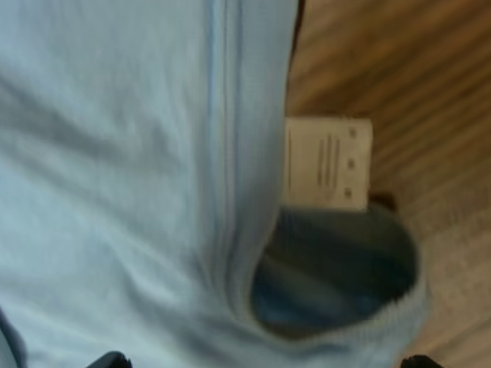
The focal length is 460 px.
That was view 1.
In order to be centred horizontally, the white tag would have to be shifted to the left.
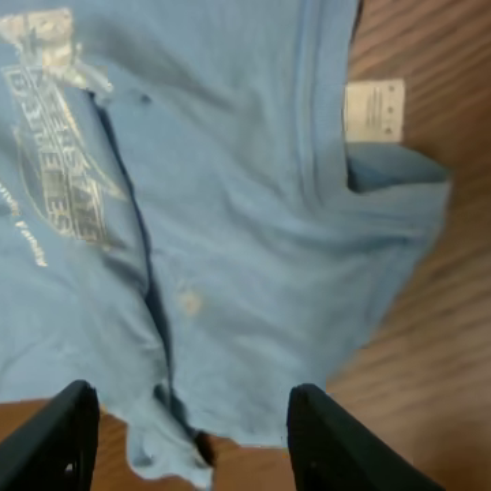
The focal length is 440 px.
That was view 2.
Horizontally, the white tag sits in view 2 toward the right.
